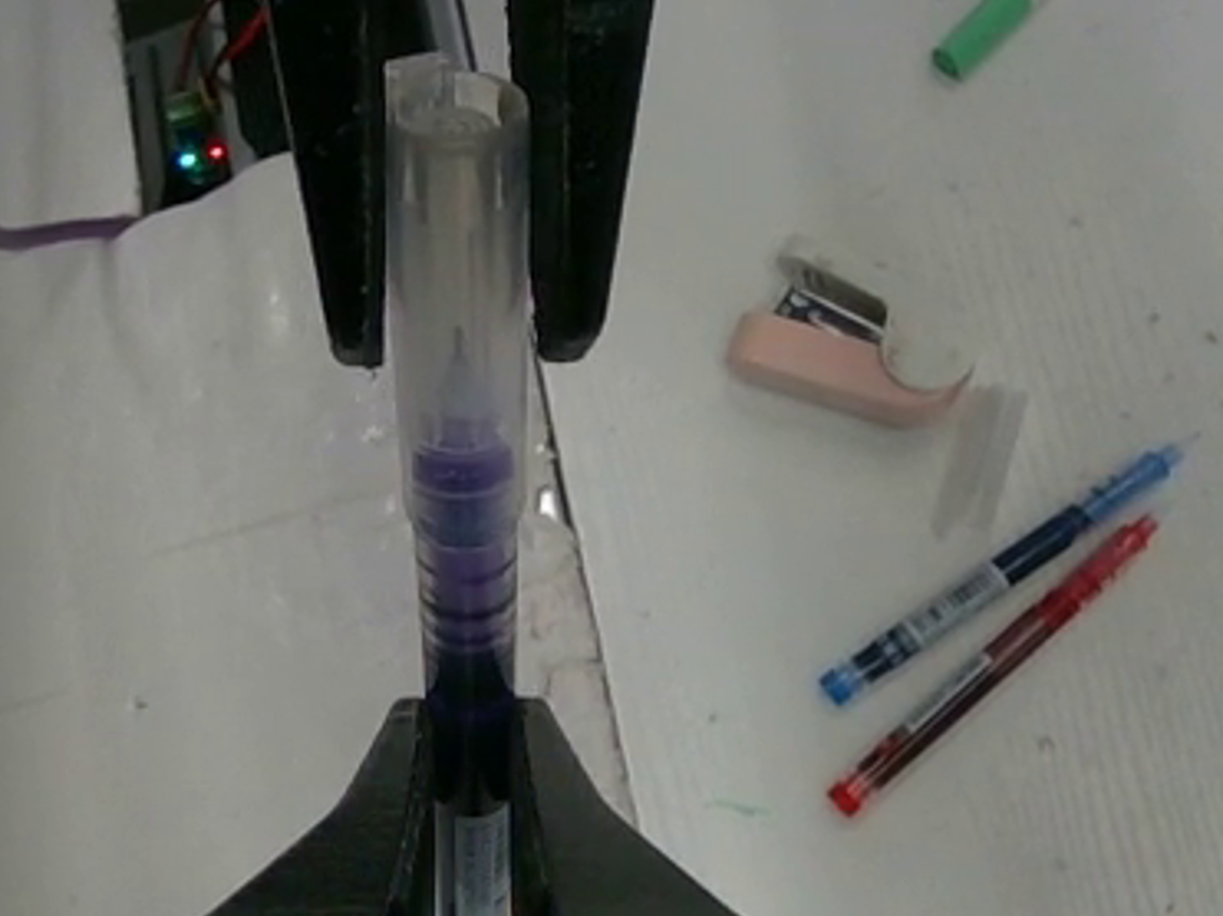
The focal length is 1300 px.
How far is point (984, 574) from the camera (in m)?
0.357
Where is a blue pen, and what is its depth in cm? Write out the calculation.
Location: (1016, 561)
Edges: (829, 693), (1182, 449)
Size in pixels = sqrt((1182 - 829)**2 + (693 - 449)**2) = 429 px
Real size ~ 11.7 cm
Distance from the camera = focal length * real size / size in pixels = 1300 * 11.7 / 429 = 35.5 cm
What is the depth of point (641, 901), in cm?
8.9
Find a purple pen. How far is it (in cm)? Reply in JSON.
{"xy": [453, 123], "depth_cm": 9.2}
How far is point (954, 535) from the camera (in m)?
0.366
